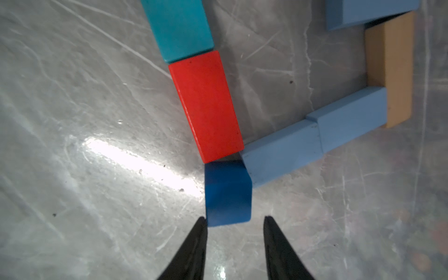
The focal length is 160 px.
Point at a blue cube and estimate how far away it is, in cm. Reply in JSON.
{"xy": [227, 193], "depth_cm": 9.5}
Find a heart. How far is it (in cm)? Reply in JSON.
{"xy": [206, 104], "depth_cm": 9.5}
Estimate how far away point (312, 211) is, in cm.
15.6
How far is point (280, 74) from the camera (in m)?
0.12
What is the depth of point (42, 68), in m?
0.09
